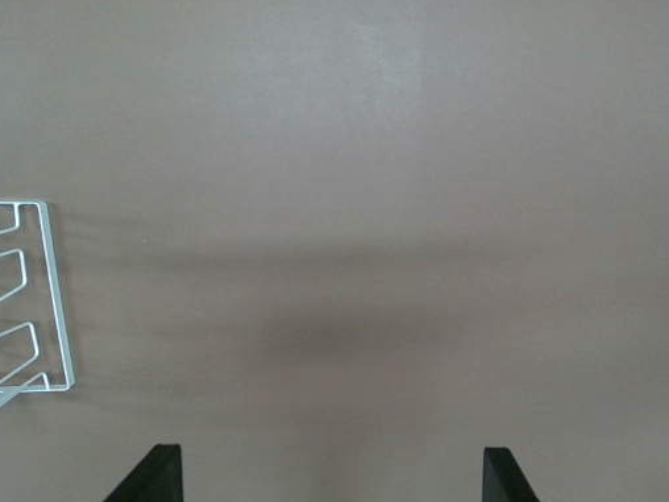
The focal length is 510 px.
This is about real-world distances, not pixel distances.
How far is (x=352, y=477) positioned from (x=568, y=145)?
489 millimetres

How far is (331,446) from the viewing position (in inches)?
25.56

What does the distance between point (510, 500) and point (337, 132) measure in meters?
0.48

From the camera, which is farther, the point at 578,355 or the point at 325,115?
the point at 578,355

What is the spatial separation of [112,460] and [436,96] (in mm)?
598

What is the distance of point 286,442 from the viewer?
0.65m

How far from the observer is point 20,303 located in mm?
616

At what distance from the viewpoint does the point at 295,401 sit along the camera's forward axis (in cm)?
63.6

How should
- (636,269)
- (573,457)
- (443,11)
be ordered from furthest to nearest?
(573,457) > (636,269) > (443,11)

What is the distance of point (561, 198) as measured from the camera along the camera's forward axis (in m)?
0.57

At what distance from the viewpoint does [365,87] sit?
55.0 centimetres

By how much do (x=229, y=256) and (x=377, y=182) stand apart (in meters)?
0.19

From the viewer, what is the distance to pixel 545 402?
627mm

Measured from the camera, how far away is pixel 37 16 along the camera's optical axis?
21.51 inches

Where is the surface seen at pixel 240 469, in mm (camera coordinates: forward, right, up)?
(661, -121, -283)

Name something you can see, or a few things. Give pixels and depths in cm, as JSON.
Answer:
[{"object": "rack", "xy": [8, 297], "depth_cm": 61.4}]

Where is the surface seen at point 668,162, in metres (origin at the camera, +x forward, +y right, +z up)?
(0.556, 0.380, 0.101)

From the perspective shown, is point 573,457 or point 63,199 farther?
point 573,457
